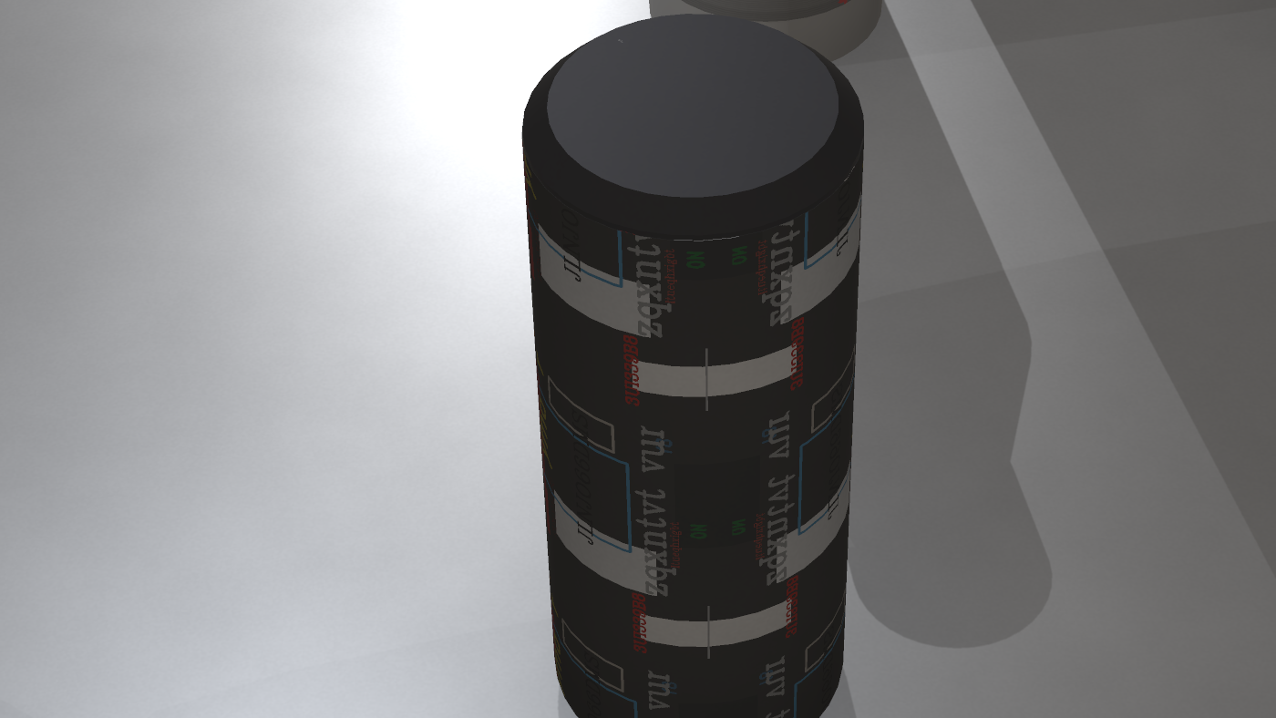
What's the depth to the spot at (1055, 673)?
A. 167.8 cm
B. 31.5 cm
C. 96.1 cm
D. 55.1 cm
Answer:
D. 55.1 cm
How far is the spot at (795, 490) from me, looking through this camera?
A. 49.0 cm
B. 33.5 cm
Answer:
A. 49.0 cm
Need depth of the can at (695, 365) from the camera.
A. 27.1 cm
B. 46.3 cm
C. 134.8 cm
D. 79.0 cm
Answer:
B. 46.3 cm
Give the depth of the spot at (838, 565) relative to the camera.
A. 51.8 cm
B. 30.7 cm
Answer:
A. 51.8 cm
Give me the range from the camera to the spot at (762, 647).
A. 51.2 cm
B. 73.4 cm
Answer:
A. 51.2 cm
